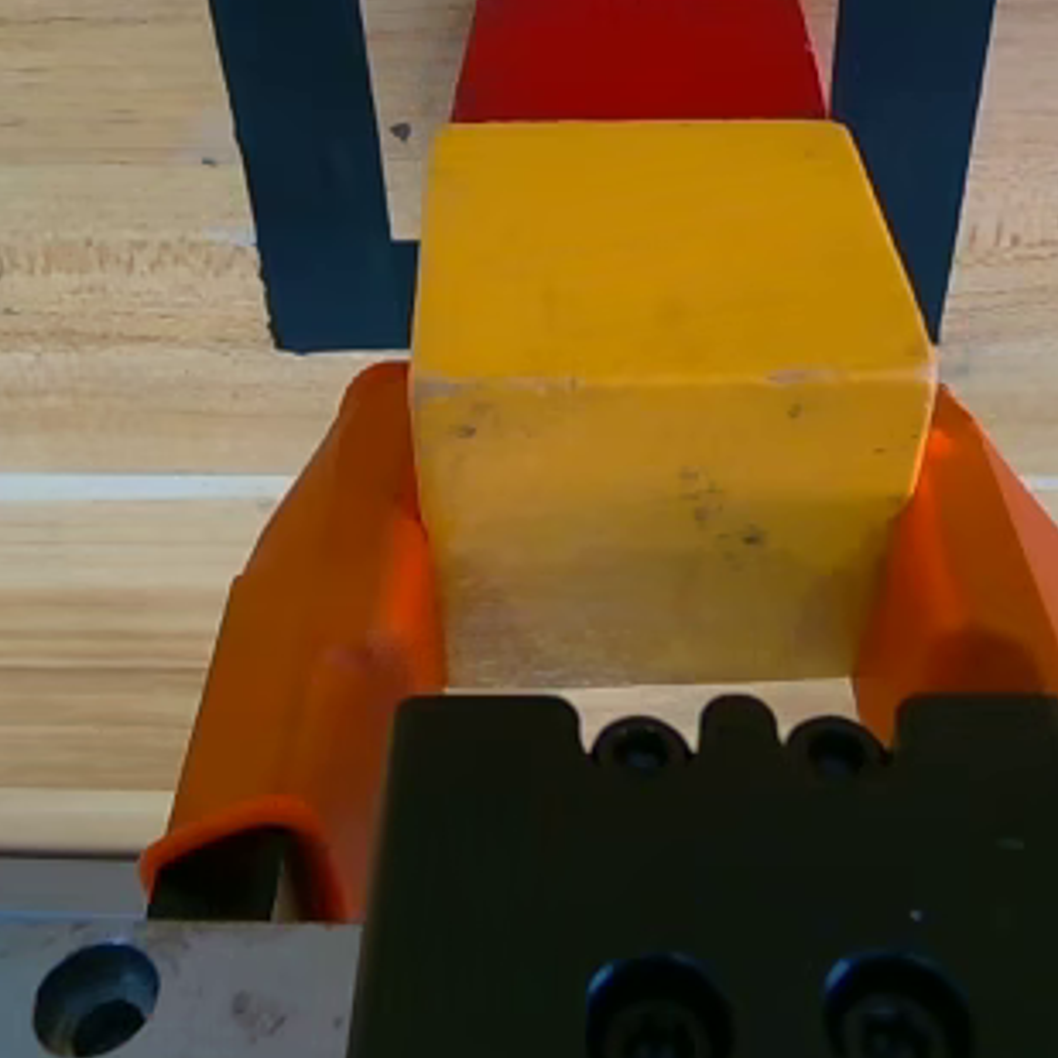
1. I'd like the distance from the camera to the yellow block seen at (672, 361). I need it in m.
0.11
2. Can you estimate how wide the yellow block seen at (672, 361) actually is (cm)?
4
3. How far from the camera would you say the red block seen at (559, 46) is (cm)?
15
